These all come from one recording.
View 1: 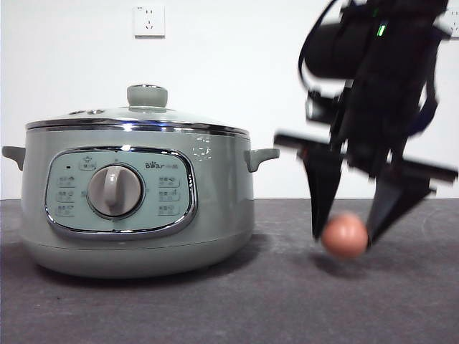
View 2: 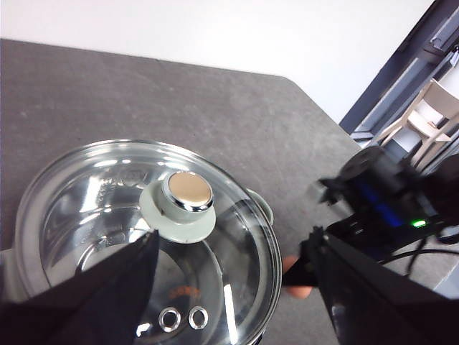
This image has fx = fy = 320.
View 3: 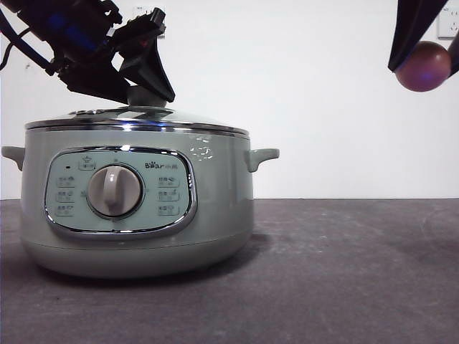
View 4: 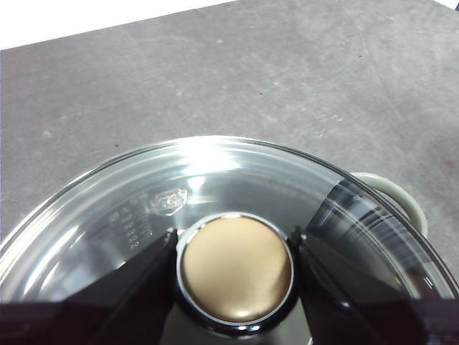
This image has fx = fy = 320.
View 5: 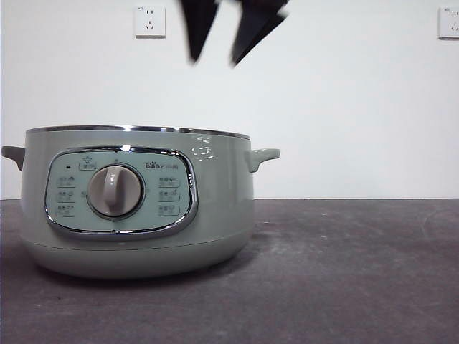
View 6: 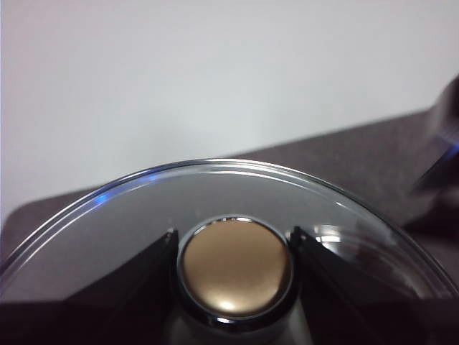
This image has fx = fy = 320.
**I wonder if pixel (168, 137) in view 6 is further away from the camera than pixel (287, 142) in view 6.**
no

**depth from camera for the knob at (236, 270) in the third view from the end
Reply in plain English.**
The camera is 10 cm from the knob at (236, 270) in the third view from the end.

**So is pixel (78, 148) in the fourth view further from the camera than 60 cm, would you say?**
no

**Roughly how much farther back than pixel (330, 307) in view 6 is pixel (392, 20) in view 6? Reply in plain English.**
73 cm farther.

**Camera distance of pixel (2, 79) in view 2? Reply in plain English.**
53 cm.

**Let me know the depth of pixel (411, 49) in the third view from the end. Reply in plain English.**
Roughly 62 cm from the viewpoint.

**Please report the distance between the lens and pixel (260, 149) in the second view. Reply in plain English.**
Somewhere near 75 cm.

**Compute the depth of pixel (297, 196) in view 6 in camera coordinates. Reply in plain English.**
21 cm or so.

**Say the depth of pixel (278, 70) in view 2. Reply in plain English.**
Depth: 112 cm.

